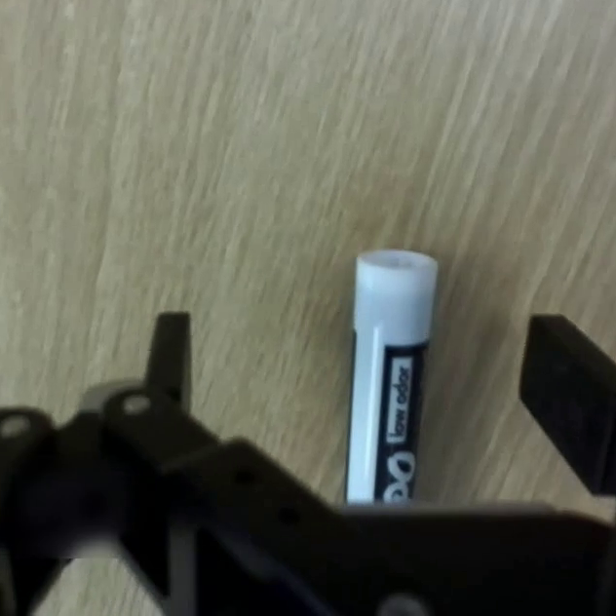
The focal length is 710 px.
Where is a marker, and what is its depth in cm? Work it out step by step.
Pixel: (397, 273)
Opposite edges: (352, 375), (423, 379)
Apparent size = √((423 - 352)² + (379 - 375)²) = 71 px
Physical size ≈ 1.6 cm
Depth = focal length × physical size / apparent size = 710 × 1.6 / 71 = 16.0 cm
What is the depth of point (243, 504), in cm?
8.8
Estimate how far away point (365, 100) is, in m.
0.167
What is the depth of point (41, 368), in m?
0.193
